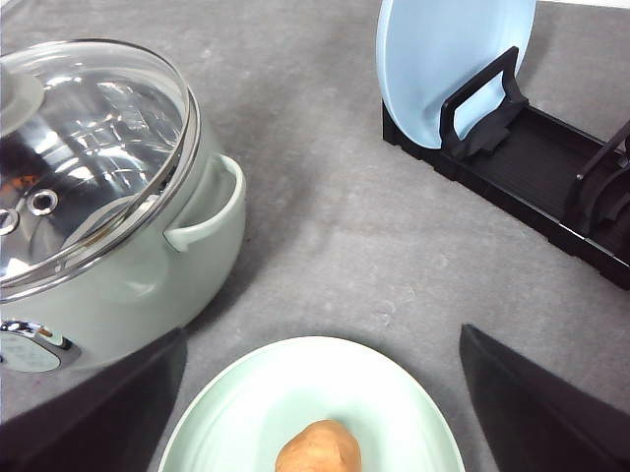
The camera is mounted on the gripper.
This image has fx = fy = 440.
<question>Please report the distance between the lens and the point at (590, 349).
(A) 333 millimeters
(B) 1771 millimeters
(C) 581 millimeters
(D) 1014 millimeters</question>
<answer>A</answer>
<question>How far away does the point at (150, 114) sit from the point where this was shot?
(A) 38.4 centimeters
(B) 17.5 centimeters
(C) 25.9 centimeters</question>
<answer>A</answer>
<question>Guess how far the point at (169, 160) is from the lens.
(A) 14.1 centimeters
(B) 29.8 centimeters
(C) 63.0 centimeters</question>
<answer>B</answer>
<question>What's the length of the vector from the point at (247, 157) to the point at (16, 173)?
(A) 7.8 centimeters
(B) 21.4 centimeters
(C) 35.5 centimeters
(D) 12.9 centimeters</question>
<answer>B</answer>
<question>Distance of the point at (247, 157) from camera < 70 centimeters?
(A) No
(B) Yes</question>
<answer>B</answer>
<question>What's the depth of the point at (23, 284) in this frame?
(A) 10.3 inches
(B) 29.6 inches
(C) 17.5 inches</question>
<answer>A</answer>
